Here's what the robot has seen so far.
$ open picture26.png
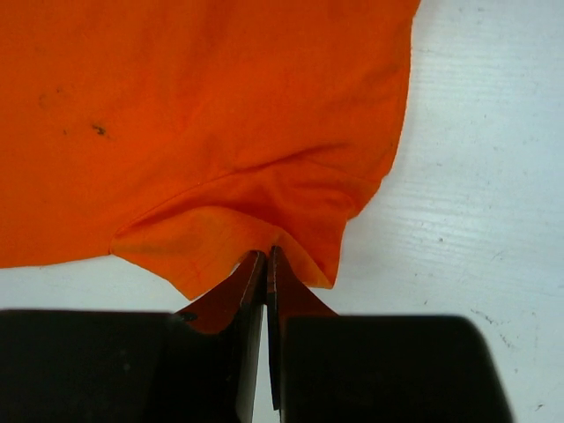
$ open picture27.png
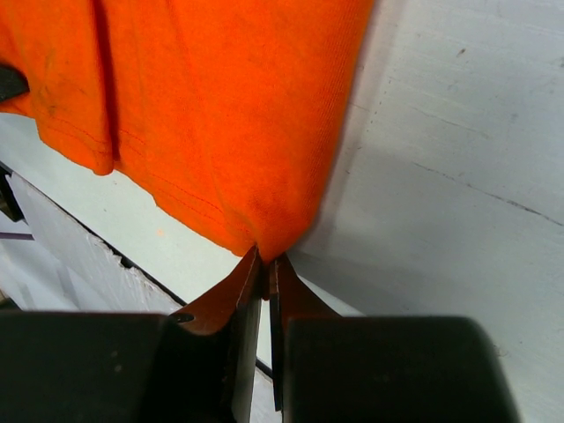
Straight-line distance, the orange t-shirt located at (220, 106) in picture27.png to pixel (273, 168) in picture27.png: 3 cm.
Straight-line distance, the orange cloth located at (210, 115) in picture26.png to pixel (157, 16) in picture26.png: 7 cm.
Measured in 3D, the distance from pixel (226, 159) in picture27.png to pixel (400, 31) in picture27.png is 7 cm.
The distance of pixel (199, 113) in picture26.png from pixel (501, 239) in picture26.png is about 19 cm.
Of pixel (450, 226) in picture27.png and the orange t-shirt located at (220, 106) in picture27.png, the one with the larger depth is the orange t-shirt located at (220, 106) in picture27.png.
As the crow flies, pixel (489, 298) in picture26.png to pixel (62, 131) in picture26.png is 30 cm.
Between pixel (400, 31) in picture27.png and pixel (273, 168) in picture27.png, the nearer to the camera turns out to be pixel (400, 31) in picture27.png.
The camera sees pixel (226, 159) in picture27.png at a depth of 13 cm.
